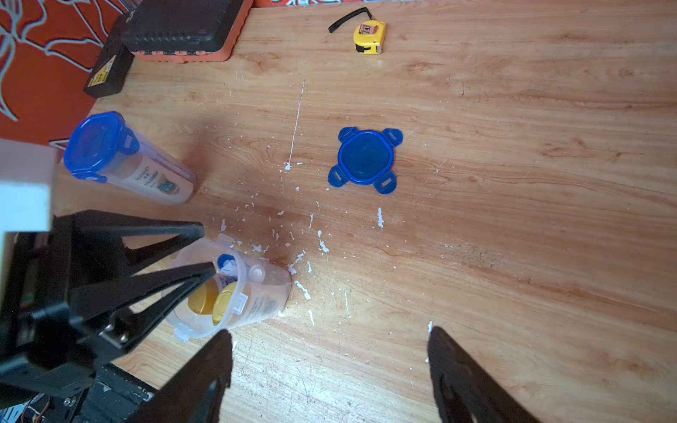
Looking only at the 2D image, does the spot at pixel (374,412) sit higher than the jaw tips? no
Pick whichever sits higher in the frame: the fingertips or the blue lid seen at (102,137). the blue lid seen at (102,137)
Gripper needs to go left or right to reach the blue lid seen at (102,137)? left
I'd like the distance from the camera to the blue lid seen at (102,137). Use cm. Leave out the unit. 30.2
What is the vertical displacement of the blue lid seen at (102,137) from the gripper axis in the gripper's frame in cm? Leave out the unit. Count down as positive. -2.6
